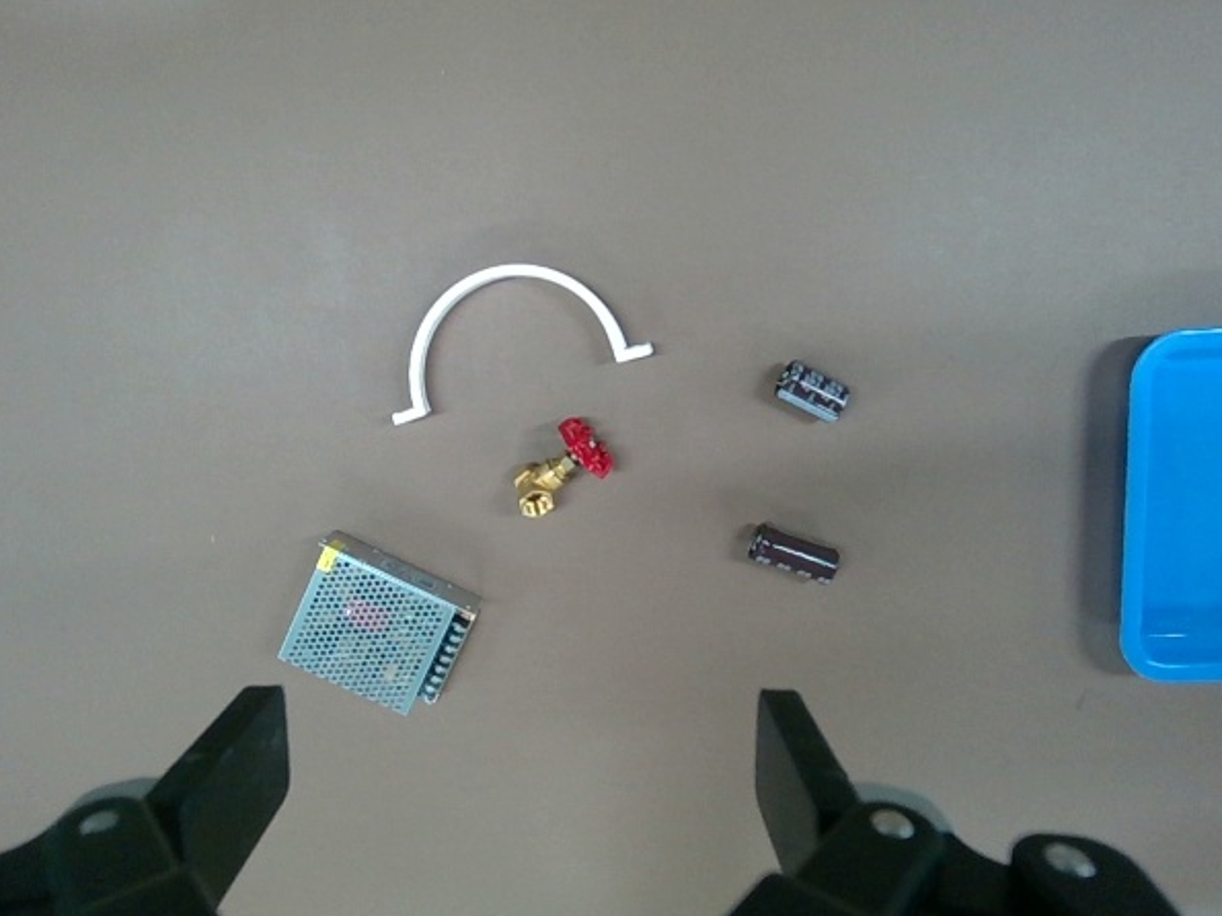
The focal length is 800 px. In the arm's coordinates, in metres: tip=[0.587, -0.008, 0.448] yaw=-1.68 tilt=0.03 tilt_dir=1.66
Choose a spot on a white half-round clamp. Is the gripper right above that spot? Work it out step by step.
White half-round clamp: at (627, 352)
Going straight down, the gripper lands at: (577, 461)
Gap right in the image ≈ 0.038 m
Gap up in the image ≈ 0.080 m
Image right, in the arm's axes = (cos(yaw), sin(yaw)) = (cos(-1.68), sin(-1.68)) = (-0.109, -0.994)
Image up, in the arm's axes = (-sin(yaw), cos(yaw)) = (0.994, -0.109)
Move = gap right × image right + gap up × image up = 0.038 × (-0.109, -0.994) + 0.080 × (0.994, -0.109) = (0.075, -0.046) m
Goal = tip + move = (0.587, -0.008) + (0.075, -0.046) = (0.662, -0.054) m
Length of the move = √(0.075² + (-0.046)²) = 0.088 m
Lined up (within 0.02 m)? 0.088 ≥ 0.02, so no
